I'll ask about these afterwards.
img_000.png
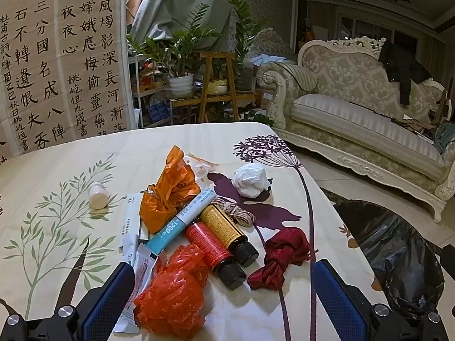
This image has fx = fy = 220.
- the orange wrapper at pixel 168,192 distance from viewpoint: 22.4 cm
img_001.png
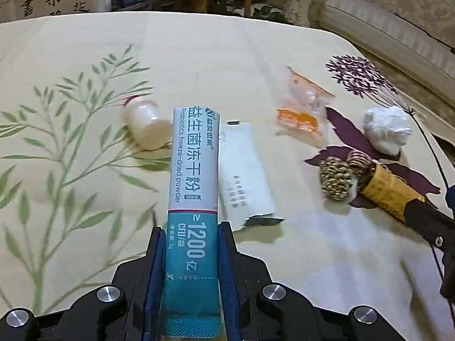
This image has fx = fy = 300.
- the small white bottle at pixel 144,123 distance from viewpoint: 19.0 cm
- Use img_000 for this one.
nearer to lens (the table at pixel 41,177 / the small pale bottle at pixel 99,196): the small pale bottle
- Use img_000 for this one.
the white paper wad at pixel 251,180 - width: 4.1 cm
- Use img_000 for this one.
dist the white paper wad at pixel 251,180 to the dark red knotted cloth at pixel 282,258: 10.1 cm
